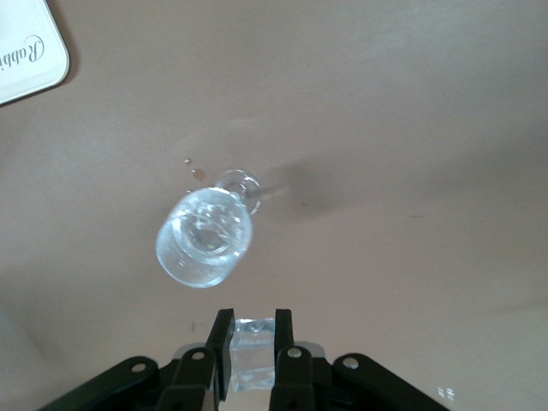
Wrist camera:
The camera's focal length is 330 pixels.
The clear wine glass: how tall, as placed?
18.3 cm.
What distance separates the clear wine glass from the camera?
29.8 cm.
